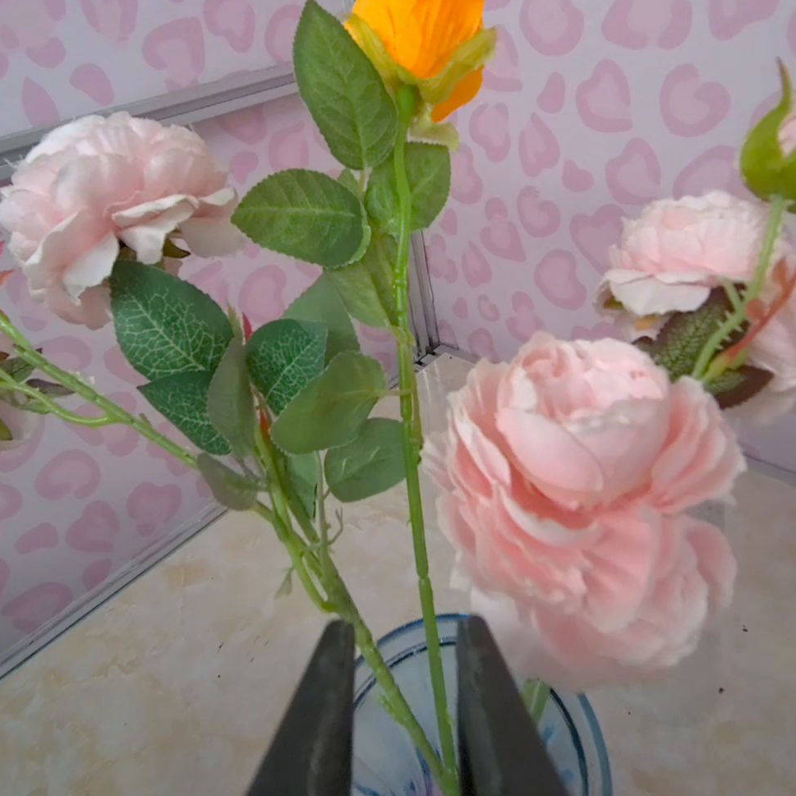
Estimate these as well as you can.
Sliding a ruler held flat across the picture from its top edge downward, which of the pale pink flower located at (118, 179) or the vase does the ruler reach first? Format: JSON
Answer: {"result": "the pale pink flower"}
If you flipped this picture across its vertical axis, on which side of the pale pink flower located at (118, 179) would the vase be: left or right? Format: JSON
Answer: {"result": "left"}
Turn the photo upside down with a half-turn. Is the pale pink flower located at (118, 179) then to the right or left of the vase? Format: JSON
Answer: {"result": "right"}
